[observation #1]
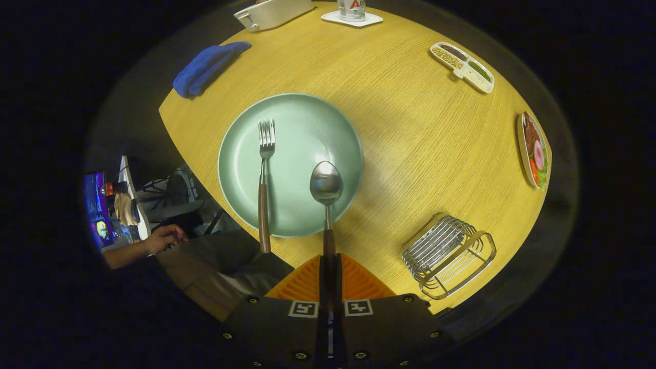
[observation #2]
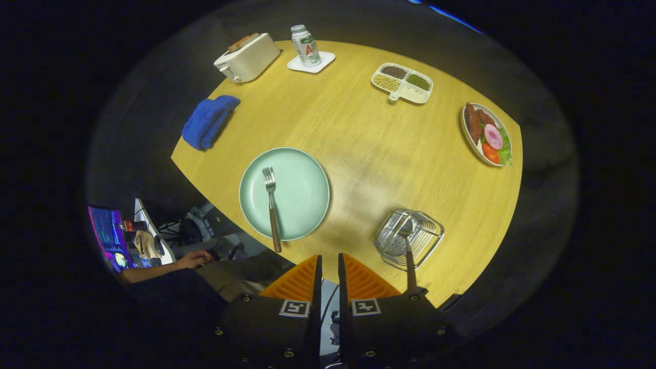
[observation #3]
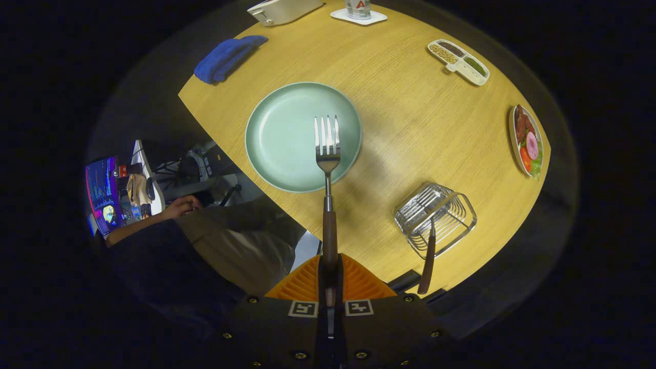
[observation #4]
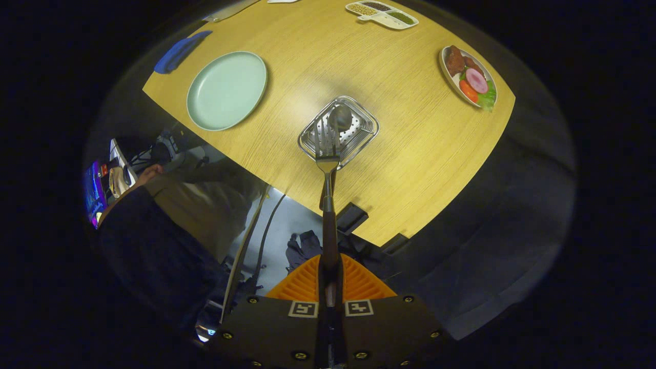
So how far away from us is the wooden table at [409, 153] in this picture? about 31.7 centimeters
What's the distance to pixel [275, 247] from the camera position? about 156.2 centimeters
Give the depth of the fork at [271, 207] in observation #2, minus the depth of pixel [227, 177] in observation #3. -86.0 centimeters
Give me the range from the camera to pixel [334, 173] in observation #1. about 19.8 centimeters
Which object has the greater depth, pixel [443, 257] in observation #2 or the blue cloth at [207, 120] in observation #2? the blue cloth at [207, 120] in observation #2
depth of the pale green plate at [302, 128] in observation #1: about 21.3 centimeters
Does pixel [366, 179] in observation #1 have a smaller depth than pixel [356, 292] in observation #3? no
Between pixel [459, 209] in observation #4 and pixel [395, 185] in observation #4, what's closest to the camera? pixel [395, 185] in observation #4
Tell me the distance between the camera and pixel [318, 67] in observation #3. about 24.5 centimeters
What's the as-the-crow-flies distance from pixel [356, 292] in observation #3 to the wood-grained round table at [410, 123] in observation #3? about 28.9 centimeters
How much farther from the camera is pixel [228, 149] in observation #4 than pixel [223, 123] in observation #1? 7.7 centimeters
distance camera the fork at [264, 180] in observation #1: about 21.4 centimeters
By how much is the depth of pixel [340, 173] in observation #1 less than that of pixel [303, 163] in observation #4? 12.0 centimeters
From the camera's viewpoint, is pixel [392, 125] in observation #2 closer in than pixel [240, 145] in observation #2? yes
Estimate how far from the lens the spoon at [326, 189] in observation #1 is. about 19.3 centimeters
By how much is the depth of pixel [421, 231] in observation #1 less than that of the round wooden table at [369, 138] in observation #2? 12.4 centimeters
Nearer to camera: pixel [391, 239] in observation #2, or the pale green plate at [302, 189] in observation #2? pixel [391, 239] in observation #2
